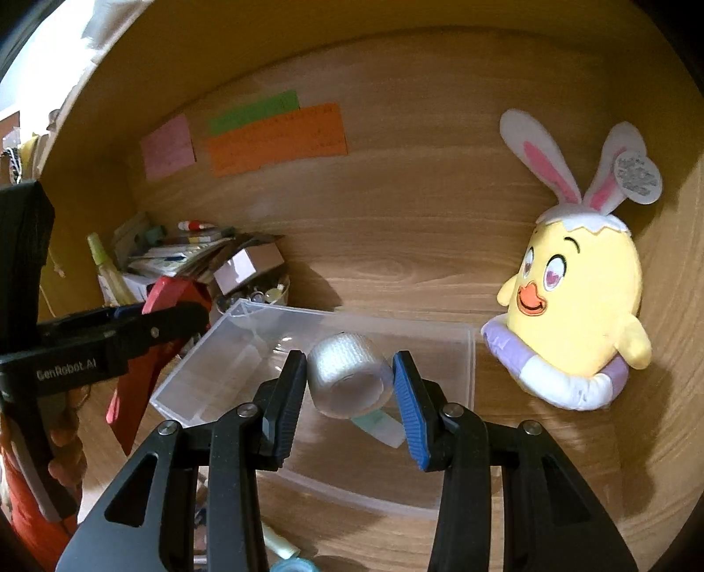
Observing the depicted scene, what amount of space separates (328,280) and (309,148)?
18.4cm

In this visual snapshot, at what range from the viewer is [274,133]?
28.6 cm

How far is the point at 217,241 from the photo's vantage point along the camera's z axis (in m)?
0.35

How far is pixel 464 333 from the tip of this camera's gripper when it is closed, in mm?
140

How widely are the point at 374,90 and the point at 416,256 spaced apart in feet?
0.67

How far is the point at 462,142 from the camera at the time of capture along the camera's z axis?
0.23 m

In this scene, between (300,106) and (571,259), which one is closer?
(571,259)

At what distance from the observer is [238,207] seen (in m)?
0.36

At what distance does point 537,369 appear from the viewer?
0.16 meters

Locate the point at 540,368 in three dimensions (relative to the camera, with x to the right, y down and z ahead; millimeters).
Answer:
(146, 57, 161)

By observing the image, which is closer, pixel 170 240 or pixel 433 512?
pixel 433 512

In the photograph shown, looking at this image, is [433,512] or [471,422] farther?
[433,512]

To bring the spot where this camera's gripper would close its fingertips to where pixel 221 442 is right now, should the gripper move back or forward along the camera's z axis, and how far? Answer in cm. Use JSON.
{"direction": "back", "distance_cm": 7.1}

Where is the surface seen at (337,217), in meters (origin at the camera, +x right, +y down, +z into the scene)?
(-0.012, -0.093, 0.331)

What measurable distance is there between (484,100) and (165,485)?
0.34 meters

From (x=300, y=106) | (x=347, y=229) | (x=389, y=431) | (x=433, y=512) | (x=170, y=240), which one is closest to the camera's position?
(x=433, y=512)

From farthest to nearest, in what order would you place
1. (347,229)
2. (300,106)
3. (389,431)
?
(347,229) → (300,106) → (389,431)

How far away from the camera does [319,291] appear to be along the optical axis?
0.40 m

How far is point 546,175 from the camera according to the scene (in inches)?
7.54

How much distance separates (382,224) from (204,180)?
281 millimetres

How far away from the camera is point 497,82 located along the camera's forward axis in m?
0.18

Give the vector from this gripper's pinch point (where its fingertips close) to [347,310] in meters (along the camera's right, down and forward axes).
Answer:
(-0.001, -0.009, 0.274)

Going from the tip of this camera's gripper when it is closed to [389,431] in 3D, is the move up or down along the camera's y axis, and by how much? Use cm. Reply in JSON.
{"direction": "down", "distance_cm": 8.4}

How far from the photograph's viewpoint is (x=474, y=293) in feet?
1.07

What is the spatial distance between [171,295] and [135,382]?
0.208 feet

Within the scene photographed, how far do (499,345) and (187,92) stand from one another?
1.595 feet

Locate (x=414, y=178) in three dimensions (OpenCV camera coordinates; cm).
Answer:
(7.4, -12.5, 27.5)
